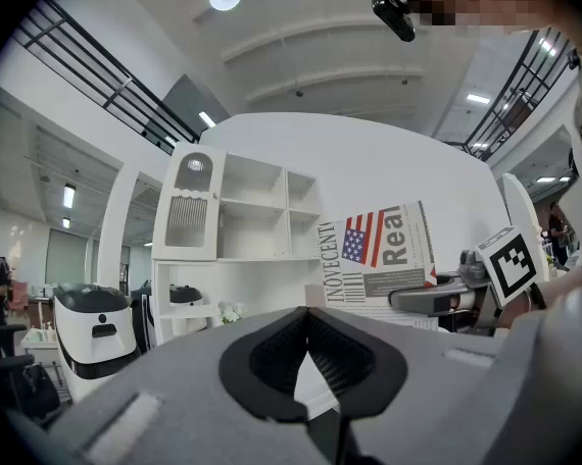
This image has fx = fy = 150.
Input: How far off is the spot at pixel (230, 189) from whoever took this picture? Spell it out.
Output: Three feet
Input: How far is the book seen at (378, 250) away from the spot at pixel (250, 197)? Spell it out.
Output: Three feet
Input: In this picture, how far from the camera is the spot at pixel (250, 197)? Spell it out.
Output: Four feet
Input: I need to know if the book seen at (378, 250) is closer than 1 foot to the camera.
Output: Yep
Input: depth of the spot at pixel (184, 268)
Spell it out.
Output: Six feet
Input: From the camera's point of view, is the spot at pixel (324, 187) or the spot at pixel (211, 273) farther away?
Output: The spot at pixel (211, 273)
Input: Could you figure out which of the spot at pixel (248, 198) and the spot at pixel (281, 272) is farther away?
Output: The spot at pixel (281, 272)
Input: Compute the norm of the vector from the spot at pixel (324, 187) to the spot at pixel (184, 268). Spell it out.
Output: Six feet
